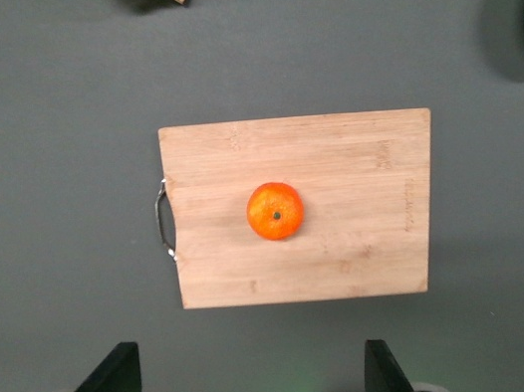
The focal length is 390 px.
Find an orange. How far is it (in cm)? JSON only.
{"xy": [273, 208], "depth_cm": 43.5}
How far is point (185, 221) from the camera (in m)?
0.494
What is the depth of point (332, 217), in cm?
49.4
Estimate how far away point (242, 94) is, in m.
0.471
